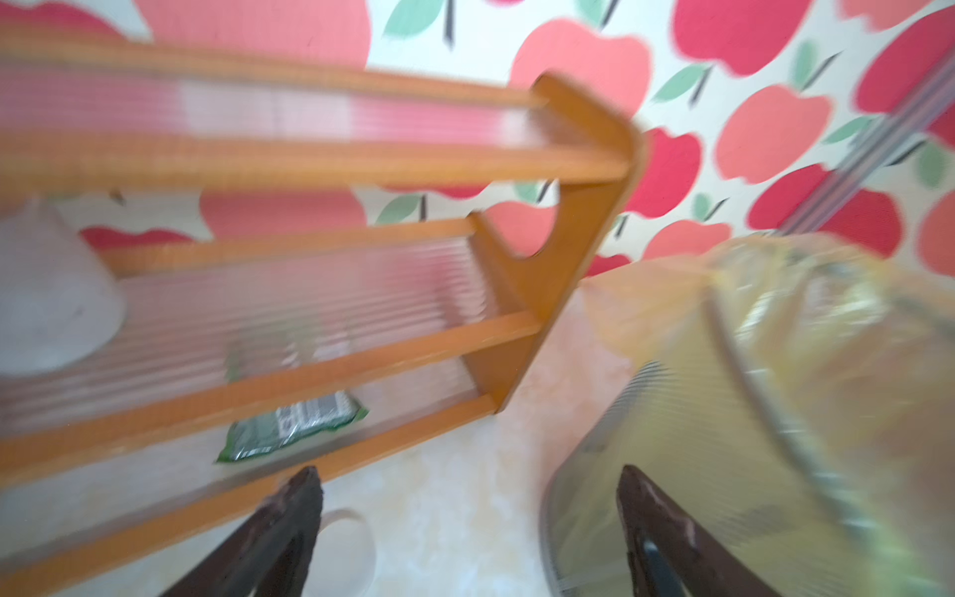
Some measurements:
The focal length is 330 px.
distance from camera to the green packet near (x=256, y=436) in metres? roughly 0.287 m
Test item: indicate whether the green packet near (x=256, y=436) is located left or right of the gripper. left
